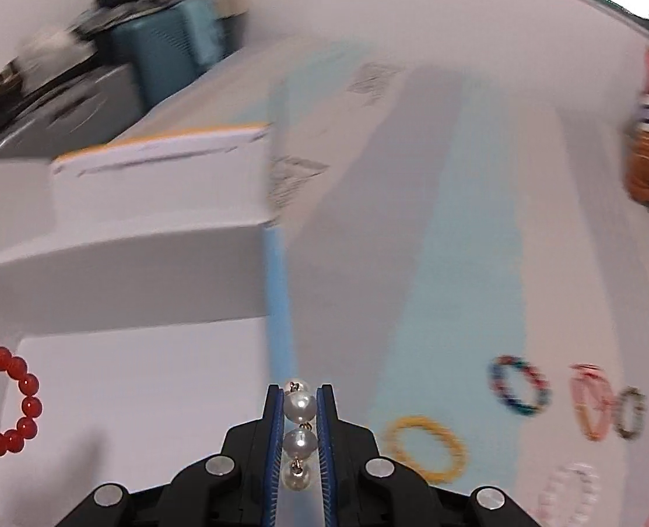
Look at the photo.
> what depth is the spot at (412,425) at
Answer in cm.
About 28.2 cm
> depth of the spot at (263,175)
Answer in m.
About 0.488 m
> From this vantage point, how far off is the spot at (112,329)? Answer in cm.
About 33.5 cm
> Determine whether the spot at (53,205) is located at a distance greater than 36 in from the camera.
No
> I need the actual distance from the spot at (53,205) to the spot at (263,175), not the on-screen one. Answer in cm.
About 33.0 cm
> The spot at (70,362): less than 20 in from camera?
Yes
